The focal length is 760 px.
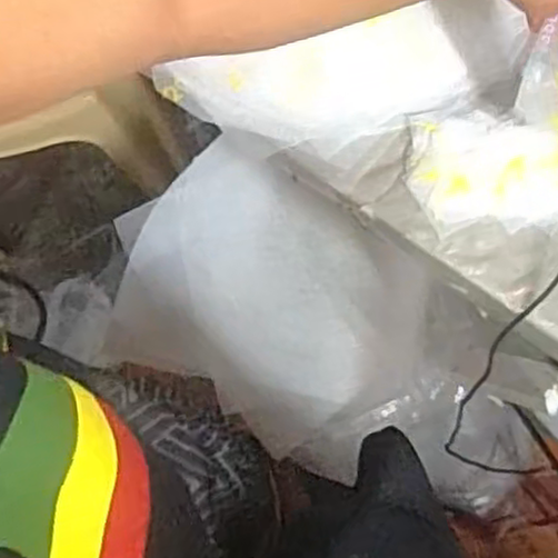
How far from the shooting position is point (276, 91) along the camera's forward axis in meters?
0.657

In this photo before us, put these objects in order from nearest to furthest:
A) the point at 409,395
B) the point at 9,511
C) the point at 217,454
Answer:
the point at 9,511, the point at 217,454, the point at 409,395

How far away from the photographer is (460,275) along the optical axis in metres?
0.594

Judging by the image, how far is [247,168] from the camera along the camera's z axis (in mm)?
938

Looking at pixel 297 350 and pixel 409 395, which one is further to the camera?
pixel 297 350

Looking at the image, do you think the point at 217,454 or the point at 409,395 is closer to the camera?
the point at 217,454

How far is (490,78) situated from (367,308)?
0.378m

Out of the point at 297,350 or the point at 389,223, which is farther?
the point at 297,350

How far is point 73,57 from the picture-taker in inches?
10.07

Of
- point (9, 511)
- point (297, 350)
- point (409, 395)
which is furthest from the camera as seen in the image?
point (297, 350)

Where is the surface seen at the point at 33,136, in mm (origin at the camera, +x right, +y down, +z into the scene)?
(-327, -195, 1055)

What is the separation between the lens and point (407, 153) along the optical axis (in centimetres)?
62.7

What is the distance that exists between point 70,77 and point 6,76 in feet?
0.118

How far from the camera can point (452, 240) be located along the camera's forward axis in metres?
0.596

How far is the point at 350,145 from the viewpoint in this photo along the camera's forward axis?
2.081 feet

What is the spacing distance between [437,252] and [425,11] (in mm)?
232

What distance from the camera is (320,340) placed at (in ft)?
3.056

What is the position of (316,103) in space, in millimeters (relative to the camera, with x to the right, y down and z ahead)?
(32, -152, 648)

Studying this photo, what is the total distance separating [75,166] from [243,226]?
0.748 meters

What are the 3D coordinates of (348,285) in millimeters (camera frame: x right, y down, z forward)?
(89, 7, 958)

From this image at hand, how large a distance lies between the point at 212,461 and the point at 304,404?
42.1 centimetres

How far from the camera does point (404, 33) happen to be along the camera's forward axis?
663 mm

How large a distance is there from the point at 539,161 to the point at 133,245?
48.3cm
